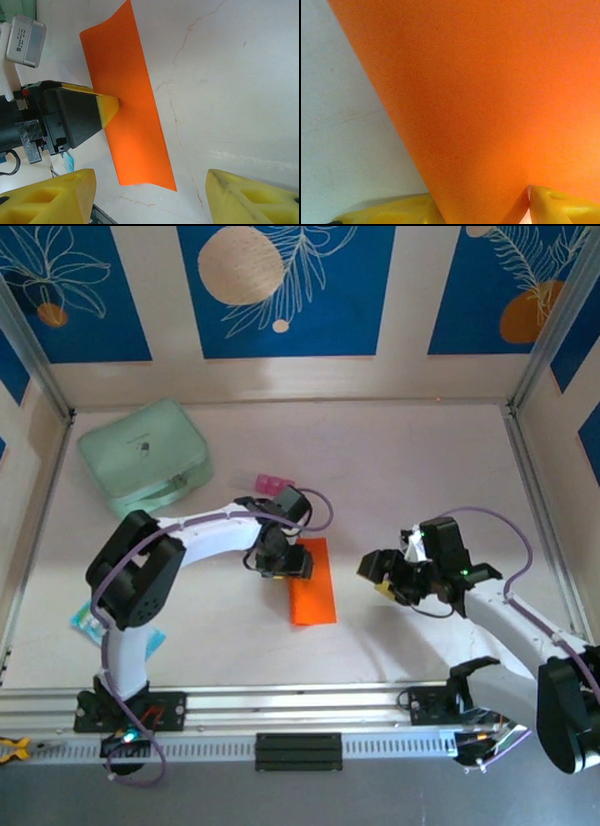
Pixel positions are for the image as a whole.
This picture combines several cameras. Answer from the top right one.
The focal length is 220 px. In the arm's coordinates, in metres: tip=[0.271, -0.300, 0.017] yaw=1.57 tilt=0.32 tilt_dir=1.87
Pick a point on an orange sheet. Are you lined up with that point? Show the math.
Orange sheet: pixel (495, 94)
Spot straight below the gripper: (482, 197)
Error right in the picture ≈ 0.003 m
Error up in the picture ≈ 0.046 m
Picture right, in the arm's axes = (cos(yaw), sin(yaw)) = (cos(1.57), sin(1.57)) = (0.001, 1.000)
Picture up, in the arm's axes = (-sin(yaw), cos(yaw)) = (-1.000, 0.001)
Move = error right · picture right + error up · picture up = 0.003 · (0.001, 1.000) + 0.046 · (-1.000, 0.001) = (-0.046, 0.003) m
Target = tip + move = (0.271, -0.300) + (-0.046, 0.003) = (0.225, -0.297) m
Distance to move = √((-0.046)² + 0.003²) = 0.046 m
Lined up (within 0.02 m)? 0.046 ≥ 0.02, so no
